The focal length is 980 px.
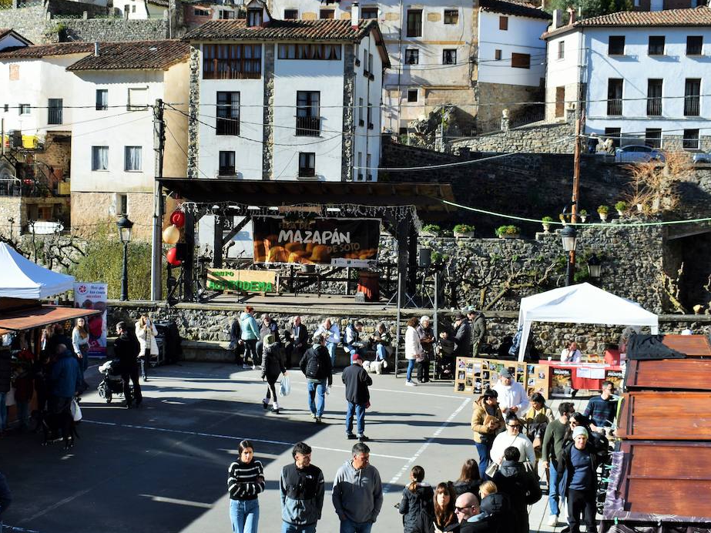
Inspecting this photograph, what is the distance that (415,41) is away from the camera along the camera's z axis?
188 feet

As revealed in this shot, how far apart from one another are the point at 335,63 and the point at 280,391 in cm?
2510

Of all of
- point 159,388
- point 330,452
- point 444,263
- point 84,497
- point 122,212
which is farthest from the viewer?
point 122,212

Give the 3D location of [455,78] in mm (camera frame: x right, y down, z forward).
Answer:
(5808, -10970, 57279)

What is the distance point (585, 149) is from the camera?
45994mm

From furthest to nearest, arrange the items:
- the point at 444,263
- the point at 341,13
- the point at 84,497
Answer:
the point at 341,13 → the point at 444,263 → the point at 84,497

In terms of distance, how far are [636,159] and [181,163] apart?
68.2ft

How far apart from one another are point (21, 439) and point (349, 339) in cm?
858

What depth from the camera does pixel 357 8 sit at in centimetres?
4967

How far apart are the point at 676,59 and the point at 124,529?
4566 cm

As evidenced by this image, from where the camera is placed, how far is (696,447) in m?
8.84

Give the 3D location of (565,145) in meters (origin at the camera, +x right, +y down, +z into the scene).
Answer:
(10.16, -5.87, 48.22)

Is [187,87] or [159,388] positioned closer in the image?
[159,388]

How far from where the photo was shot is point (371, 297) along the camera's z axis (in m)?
25.4

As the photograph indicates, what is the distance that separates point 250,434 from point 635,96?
132ft

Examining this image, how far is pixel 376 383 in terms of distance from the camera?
20156 mm

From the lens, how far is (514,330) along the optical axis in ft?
73.2

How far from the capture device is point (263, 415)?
16643mm

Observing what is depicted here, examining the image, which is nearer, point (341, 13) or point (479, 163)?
point (479, 163)

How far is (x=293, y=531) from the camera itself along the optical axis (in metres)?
9.18

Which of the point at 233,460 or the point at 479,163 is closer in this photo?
the point at 233,460

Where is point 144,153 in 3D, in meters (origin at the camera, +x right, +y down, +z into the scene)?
(-9.72, -5.20, 44.41)

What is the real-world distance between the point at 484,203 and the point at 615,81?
36.1 ft
